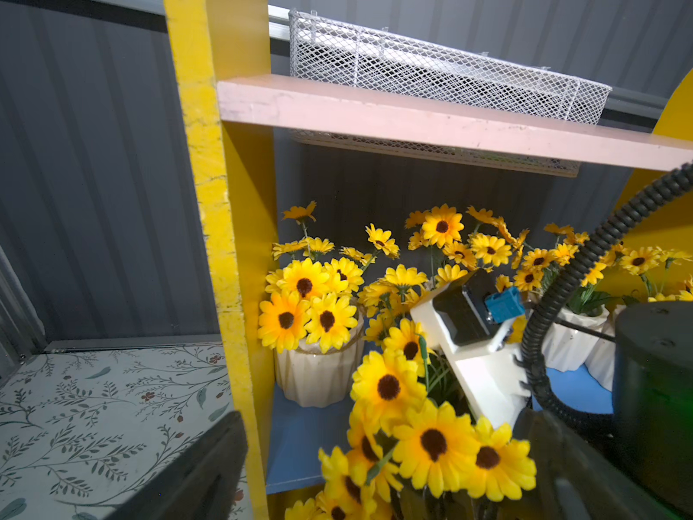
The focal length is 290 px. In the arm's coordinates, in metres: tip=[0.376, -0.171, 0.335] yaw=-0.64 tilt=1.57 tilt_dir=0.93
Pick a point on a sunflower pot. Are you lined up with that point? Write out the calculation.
Sunflower pot: at (313, 376)
Where the gripper would land if lowered straight down: below the picture
Gap right in the picture ≈ -0.048 m
Gap up in the picture ≈ 0.129 m
Picture right, in the arm's axes = (cos(yaw), sin(yaw)) = (cos(-0.64), sin(-0.64)) = (0.802, -0.597)
Picture up, in the arm's axes = (-sin(yaw), cos(yaw)) = (0.597, 0.802)
Move = gap right × picture right + gap up × picture up = -0.048 × (0.802, -0.597) + 0.129 × (0.597, 0.802) = (0.039, 0.132) m
Target = tip + move = (0.376, -0.171) + (0.039, 0.132) = (0.415, -0.039) m
Distance to move = √(0.039² + 0.132²) = 0.138 m
Lined up (within 0.02 m)? 0.138 ≥ 0.02, so no
